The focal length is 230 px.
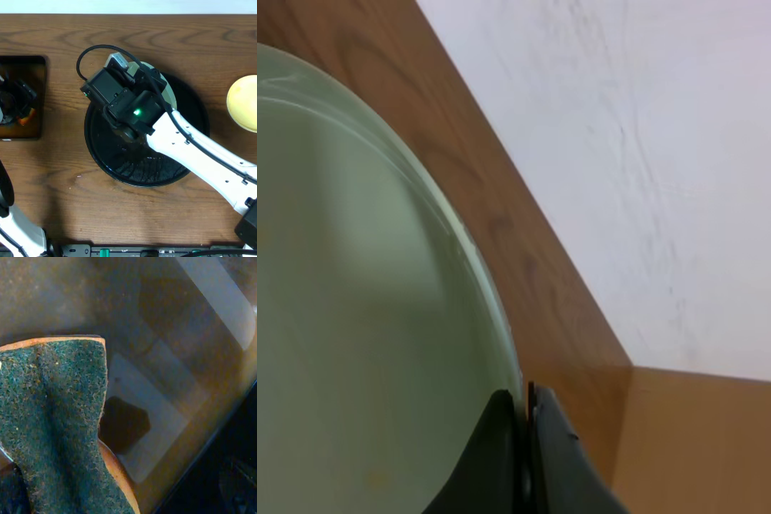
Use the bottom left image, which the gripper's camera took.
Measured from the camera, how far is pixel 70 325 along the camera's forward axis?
0.358 feet

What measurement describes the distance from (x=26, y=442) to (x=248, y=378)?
0.135m

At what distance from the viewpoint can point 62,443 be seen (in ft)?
0.274

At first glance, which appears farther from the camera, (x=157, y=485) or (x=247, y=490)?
(x=157, y=485)

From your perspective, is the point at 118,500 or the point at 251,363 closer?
the point at 118,500

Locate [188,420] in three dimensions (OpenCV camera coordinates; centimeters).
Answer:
(3.6, 2.1, 13.8)

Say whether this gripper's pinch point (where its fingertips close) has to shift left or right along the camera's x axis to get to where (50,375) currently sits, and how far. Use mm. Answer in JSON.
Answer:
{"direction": "left", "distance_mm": 26}

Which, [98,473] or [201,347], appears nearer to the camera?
[98,473]

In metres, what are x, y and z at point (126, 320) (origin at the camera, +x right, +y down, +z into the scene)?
(-0.001, -0.033, 0.118)

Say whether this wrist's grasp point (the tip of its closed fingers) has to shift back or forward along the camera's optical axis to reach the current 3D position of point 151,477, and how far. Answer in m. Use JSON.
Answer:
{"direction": "forward", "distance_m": 0.039}

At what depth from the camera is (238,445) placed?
0.132 meters

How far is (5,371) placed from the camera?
75 mm

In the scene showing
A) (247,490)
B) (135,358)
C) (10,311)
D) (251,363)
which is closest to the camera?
(247,490)

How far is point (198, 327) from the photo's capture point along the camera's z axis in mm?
132

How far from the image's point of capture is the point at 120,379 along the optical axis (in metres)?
0.121

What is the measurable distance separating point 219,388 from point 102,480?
3.67 inches

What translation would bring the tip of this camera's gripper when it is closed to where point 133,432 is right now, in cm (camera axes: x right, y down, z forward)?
(0.3, -0.8, 3.2)

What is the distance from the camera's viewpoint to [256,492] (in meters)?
0.069

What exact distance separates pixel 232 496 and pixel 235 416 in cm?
7.0

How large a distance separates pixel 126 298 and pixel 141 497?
0.111 metres

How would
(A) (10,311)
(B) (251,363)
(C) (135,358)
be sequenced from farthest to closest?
(B) (251,363)
(C) (135,358)
(A) (10,311)

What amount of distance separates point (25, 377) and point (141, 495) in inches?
3.78

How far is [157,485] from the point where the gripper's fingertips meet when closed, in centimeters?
5.1

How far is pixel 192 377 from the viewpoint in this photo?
0.135m

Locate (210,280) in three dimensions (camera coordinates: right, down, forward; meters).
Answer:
(0.047, -0.060, 0.131)

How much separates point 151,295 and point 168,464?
96 mm

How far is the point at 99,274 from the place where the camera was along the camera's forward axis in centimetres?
11.1
